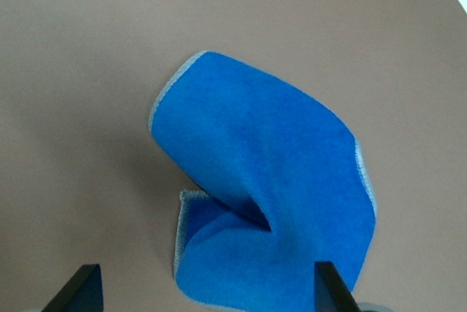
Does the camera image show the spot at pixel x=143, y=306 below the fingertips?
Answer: yes
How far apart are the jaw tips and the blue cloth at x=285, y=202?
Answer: about 7.7 centimetres
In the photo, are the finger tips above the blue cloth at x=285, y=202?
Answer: no
